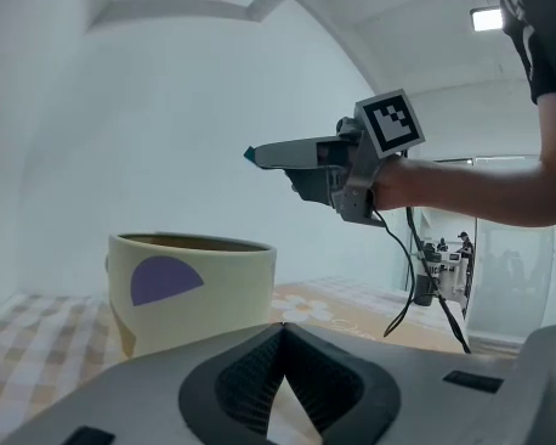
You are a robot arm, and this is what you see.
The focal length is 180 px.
Find the depth of the spot at pixel column 193, row 131.
(1) 471 mm
(2) 316 mm
(3) 212 mm
1
Estimate the distance between the camera and the spot at pixel column 401, row 300.
(1) 832 mm
(2) 562 mm
2
Is the container at column 196, row 288 set back farther from the camera than the spot at pixel column 273, row 191?
(1) No
(2) Yes
1
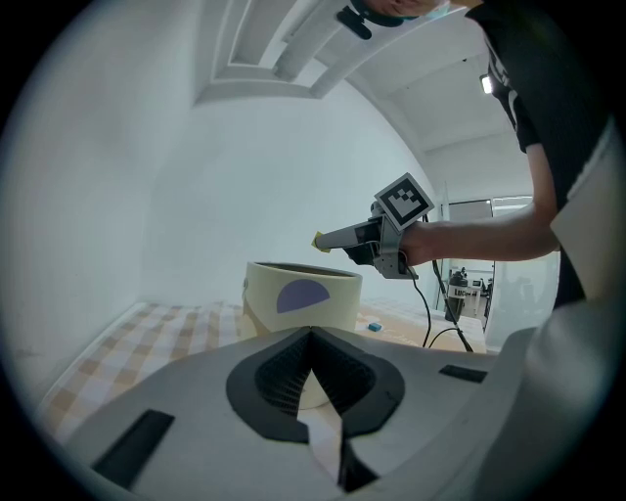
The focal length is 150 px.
Find the depth of the container at column 299, row 299.
(1) 143 mm
(2) 248 mm
1
Estimate the distance between the camera and the spot at pixel column 278, row 359.
(1) 30 mm
(2) 65 mm
2
Is the spot at pixel column 321, row 332 set back farther from the camera than the spot at pixel column 335, row 243?
(1) Yes
(2) No
2
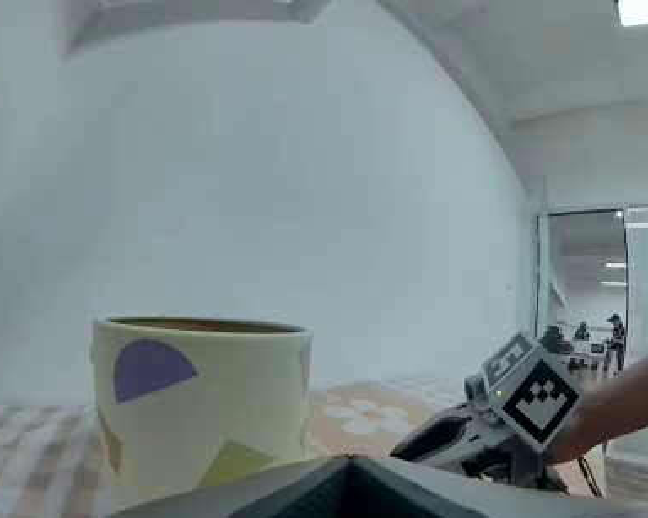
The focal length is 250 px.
Find the depth of the container at column 205, row 397.
(1) 117 mm
(2) 56 mm
1
Estimate the distance between the camera and the spot at pixel column 260, row 291.
(1) 1564 mm
(2) 2619 mm
(3) 934 mm
(4) 558 mm
4
Is the spot at pixel column 414, row 149 set back farther from the camera than the spot at pixel column 196, row 287?
(1) No
(2) Yes
2
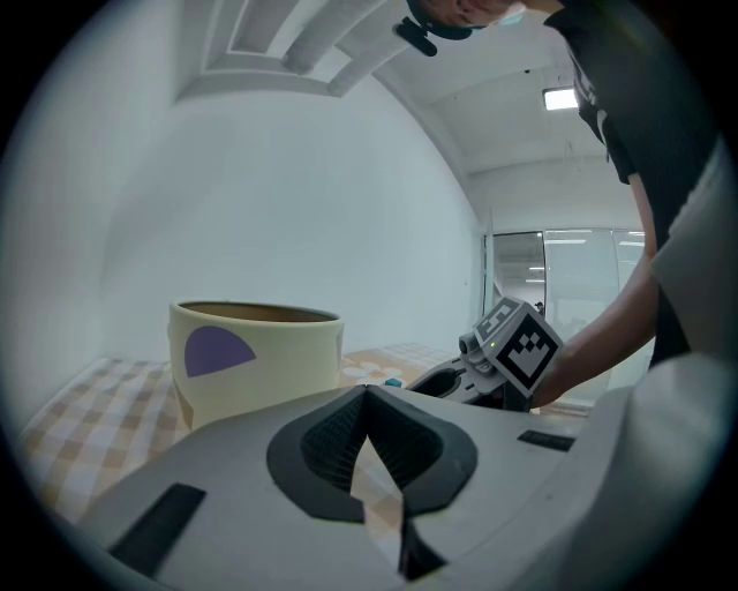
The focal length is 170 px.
Find the depth of the container at column 256, row 353.
(1) 93 mm
(2) 162 mm
1
Estimate the distance between the camera and the spot at pixel column 502, row 263.
(1) 2888 mm
(2) 6169 mm
1
Is the spot at pixel column 329, row 209 set back farther from the camera than the spot at pixel column 270, row 196?
(1) Yes
(2) No
1
